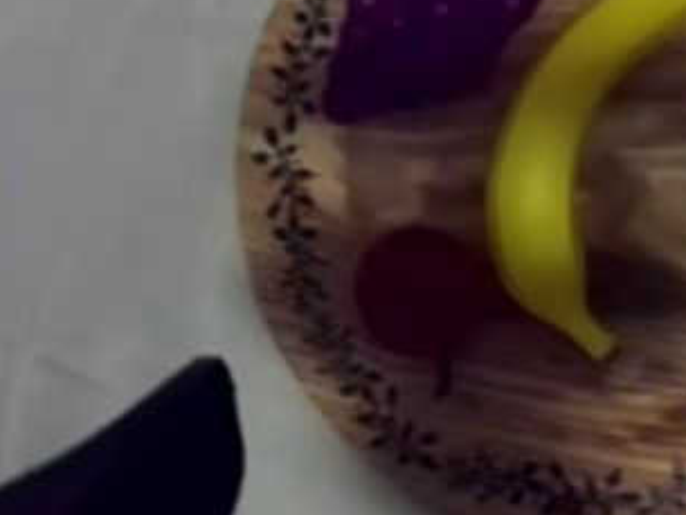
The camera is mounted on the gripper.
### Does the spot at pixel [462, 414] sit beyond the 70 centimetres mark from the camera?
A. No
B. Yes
A.

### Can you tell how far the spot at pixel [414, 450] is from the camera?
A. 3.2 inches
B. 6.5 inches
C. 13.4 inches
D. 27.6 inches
C.

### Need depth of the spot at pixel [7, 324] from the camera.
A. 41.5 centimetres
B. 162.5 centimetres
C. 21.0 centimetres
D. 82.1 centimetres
A.

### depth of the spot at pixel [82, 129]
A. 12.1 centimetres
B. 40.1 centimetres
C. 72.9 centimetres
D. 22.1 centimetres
B.

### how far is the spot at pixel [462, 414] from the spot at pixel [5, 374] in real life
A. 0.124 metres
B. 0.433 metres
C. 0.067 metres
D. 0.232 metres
D.

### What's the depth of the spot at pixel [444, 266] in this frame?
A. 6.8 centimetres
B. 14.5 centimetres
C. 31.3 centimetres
C.

